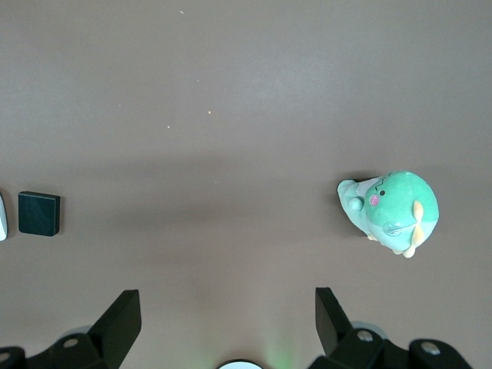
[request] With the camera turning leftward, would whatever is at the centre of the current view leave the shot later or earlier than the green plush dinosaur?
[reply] later
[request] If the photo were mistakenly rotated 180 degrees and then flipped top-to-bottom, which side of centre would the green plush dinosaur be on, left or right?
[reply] left
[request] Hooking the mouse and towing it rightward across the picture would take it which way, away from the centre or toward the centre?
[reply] toward the centre
